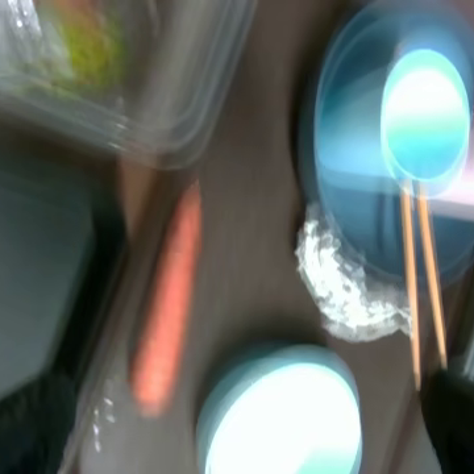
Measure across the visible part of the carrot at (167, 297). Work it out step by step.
Physical size ≈ 2.2 cm
Endpoints: (152, 294), (188, 303)
Apparent size = √((188 − 152)² + (303 − 294)²) = 37 px
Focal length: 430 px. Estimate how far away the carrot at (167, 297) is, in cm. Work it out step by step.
Distance from the camera = focal length × physical size / apparent size = 430 × 2.2 / 37 = 25.6 cm
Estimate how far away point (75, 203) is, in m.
0.242
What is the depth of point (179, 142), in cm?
26.8
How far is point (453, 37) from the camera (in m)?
0.324
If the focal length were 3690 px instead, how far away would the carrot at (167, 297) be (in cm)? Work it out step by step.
Distance from the camera = focal length × physical size / apparent size = 3690 × 2.2 / 37 = 219.4 cm
